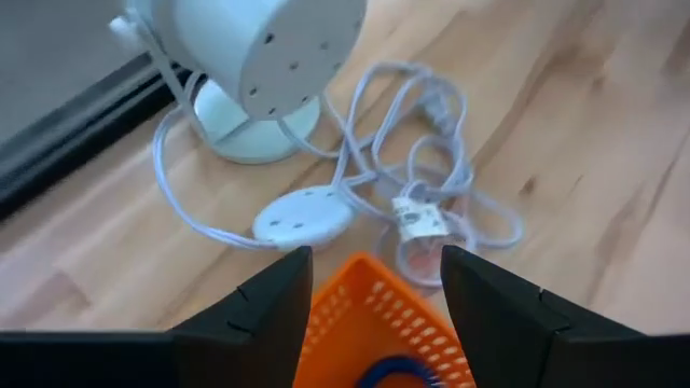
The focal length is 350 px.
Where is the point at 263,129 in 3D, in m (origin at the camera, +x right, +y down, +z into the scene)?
(-0.066, -0.053, 0.273)

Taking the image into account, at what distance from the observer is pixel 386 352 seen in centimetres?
21.3

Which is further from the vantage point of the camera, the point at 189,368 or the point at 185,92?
the point at 185,92

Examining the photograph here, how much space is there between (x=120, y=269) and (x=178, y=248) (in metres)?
0.039

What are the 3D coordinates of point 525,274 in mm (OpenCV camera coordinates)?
(123, 53, 241)

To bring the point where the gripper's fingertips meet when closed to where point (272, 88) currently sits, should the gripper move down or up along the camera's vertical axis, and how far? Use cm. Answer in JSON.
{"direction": "up", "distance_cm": 7.6}

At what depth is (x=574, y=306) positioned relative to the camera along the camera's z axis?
0.067 meters

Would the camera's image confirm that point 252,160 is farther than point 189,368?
Yes

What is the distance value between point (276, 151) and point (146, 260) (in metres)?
0.118

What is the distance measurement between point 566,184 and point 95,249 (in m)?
0.351

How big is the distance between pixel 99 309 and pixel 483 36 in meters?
0.395

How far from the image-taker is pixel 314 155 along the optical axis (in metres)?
0.276

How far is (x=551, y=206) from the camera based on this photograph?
26.5 centimetres

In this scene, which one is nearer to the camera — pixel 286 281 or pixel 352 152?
pixel 286 281

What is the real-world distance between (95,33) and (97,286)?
0.811ft

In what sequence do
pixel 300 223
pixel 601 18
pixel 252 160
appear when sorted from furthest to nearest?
pixel 601 18 → pixel 252 160 → pixel 300 223

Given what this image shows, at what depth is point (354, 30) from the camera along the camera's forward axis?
0.663ft

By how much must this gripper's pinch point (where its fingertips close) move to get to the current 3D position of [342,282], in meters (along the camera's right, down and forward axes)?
(-0.013, 0.026, 0.076)

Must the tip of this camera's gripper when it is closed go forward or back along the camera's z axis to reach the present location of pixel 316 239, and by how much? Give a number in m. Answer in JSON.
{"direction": "forward", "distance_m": 0.093}

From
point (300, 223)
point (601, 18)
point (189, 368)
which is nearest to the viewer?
point (189, 368)

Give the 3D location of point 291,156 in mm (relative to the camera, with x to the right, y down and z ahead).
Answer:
(-44, -32, 275)

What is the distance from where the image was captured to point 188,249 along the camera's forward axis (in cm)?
24.0

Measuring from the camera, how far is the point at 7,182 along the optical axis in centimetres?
24.3

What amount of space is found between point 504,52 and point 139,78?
12.95 inches

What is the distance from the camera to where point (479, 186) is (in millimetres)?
269

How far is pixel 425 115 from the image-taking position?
296mm

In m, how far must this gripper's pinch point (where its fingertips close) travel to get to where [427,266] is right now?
0.103
